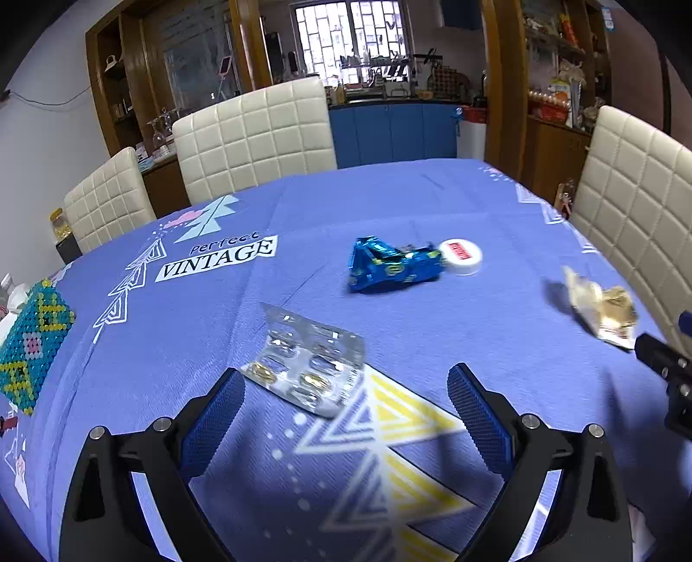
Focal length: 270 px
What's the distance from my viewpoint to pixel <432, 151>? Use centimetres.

258.9

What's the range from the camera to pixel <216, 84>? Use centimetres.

104.4

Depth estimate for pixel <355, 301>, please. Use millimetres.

201

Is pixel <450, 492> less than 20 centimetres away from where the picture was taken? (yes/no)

Yes.

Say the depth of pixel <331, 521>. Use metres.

0.095

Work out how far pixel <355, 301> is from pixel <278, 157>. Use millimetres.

504

